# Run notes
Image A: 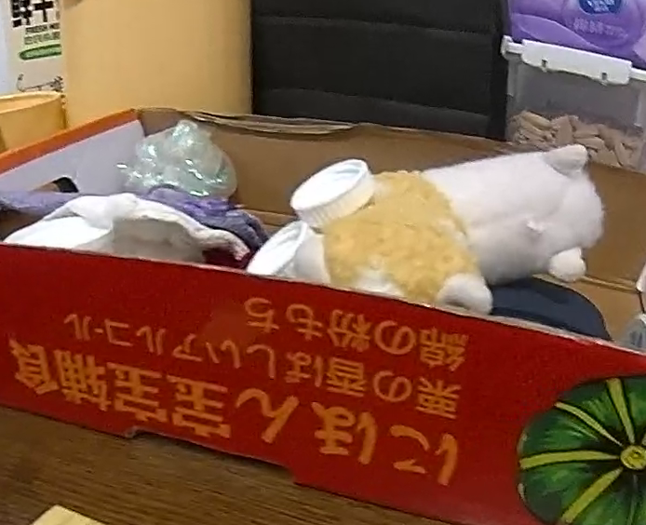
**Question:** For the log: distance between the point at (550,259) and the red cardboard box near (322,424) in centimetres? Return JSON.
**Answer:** {"estimate_cm": 11.8}

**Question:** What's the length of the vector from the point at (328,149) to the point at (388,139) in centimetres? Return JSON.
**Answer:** {"estimate_cm": 3.6}

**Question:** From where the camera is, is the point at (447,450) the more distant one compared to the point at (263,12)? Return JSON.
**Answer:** {"estimate": false}

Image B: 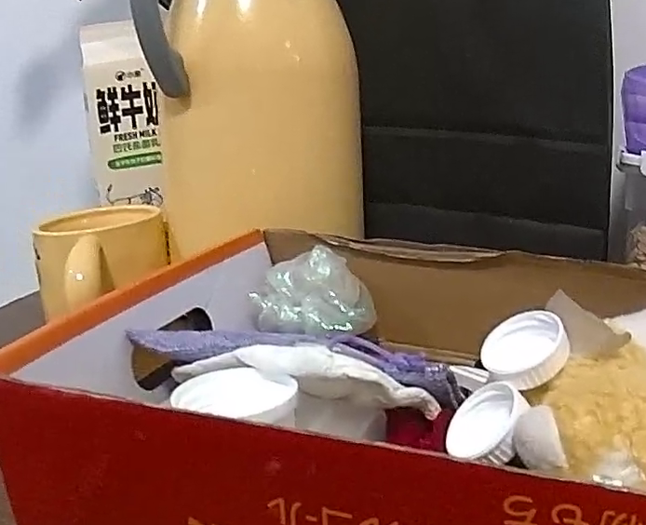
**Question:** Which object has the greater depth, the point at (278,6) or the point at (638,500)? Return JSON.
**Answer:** {"estimate": "point at (278,6)"}

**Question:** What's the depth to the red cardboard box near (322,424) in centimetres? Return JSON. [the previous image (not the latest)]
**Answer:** {"estimate_cm": 19.2}

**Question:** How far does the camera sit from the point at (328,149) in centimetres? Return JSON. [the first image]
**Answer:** {"estimate_cm": 40.0}

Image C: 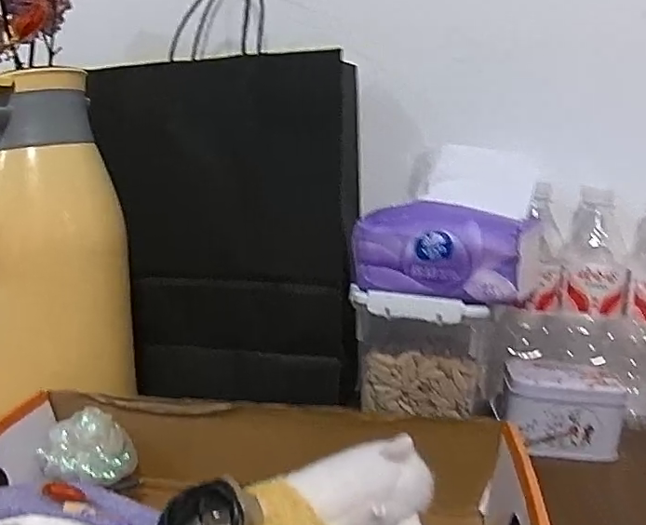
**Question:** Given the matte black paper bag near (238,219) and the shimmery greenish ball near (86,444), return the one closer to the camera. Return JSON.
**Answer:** {"estimate": "shimmery greenish ball"}

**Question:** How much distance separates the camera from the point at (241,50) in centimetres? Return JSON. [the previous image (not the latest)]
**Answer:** {"estimate_cm": 42.0}

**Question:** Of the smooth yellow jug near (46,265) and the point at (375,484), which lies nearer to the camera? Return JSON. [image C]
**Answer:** {"estimate": "point at (375,484)"}

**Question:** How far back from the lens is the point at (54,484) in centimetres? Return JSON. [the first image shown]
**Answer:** {"estimate_cm": 20.1}

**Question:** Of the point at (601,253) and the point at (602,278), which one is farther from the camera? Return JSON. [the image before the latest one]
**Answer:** {"estimate": "point at (601,253)"}

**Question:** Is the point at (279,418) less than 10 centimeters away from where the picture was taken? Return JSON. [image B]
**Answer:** {"estimate": false}

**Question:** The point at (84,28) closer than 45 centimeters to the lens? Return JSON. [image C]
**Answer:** {"estimate": false}

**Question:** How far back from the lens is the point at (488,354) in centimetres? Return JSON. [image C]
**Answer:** {"estimate_cm": 56.6}

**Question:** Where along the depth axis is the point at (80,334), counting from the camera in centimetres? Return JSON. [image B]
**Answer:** {"estimate_cm": 26.8}

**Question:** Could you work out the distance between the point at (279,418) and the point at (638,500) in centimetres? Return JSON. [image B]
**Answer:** {"estimate_cm": 11.0}

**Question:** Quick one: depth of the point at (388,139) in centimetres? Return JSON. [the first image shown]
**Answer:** {"estimate_cm": 38.7}

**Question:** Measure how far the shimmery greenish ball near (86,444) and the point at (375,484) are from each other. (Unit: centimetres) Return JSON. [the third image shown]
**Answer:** {"estimate_cm": 20.6}

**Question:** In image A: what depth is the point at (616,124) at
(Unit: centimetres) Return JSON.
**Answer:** {"estimate_cm": 45.4}

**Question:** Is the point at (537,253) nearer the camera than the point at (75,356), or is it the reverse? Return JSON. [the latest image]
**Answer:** {"estimate": "point at (75,356)"}

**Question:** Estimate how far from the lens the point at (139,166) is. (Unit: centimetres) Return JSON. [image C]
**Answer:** {"estimate_cm": 61.7}

